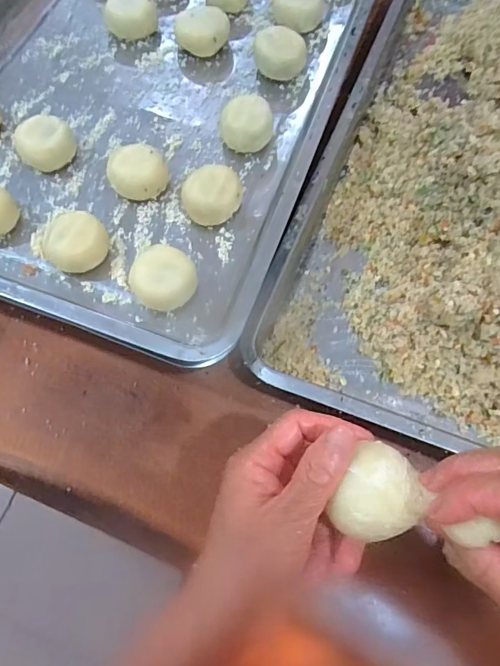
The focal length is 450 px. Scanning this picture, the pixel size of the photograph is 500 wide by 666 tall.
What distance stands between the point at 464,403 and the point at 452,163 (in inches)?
8.31

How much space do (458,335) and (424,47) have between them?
365 mm

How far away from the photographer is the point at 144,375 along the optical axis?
0.39m

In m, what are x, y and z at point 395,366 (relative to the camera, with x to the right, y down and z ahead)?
(0.122, 0.028, 0.376)

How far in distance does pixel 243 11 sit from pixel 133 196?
286 mm

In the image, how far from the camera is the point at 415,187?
41.8cm

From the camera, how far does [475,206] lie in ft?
1.26

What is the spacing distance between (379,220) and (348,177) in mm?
59

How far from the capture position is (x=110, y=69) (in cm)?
47.9

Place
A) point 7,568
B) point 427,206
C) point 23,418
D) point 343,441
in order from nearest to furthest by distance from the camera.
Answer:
point 343,441
point 23,418
point 427,206
point 7,568

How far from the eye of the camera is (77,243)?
0.36 m

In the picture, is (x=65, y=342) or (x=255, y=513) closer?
(x=255, y=513)

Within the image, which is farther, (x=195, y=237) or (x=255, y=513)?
(x=195, y=237)

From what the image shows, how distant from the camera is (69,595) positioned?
95.6cm

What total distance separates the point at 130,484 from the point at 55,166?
0.30 meters

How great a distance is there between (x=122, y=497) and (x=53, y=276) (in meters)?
0.19

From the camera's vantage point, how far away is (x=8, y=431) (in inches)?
14.61

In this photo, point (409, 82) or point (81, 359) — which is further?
point (409, 82)

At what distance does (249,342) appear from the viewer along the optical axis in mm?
353

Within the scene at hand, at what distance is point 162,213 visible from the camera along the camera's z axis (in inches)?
16.09

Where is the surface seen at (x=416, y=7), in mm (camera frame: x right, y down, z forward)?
(200, -391, 536)

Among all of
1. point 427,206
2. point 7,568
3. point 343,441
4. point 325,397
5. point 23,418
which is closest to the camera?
point 343,441

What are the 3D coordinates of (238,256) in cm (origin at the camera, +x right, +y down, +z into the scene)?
(-1.0, -6.7, 38.9)
